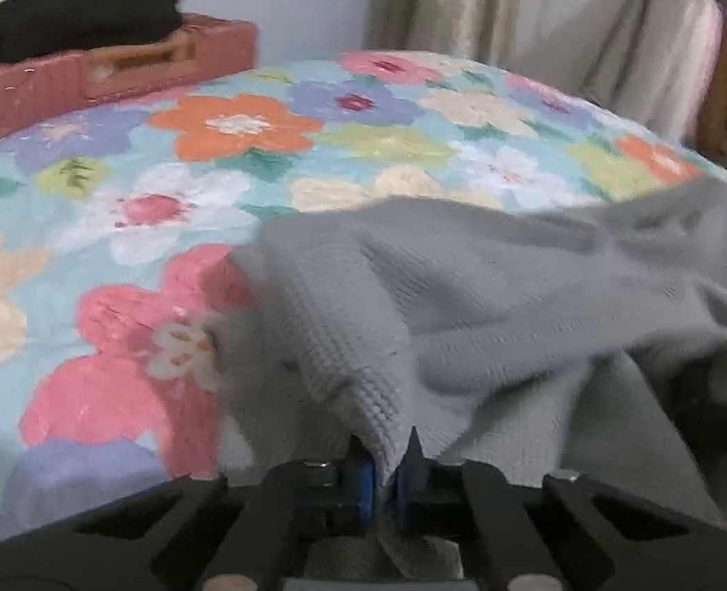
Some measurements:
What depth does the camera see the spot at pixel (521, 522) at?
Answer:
Approximately 74 mm
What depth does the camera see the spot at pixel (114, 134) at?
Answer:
Approximately 442 mm
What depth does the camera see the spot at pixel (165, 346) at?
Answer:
Approximately 243 mm
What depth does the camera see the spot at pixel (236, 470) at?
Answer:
Approximately 192 mm
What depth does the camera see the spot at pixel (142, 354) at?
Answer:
Approximately 237 mm
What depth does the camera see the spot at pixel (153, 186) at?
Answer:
Approximately 369 mm
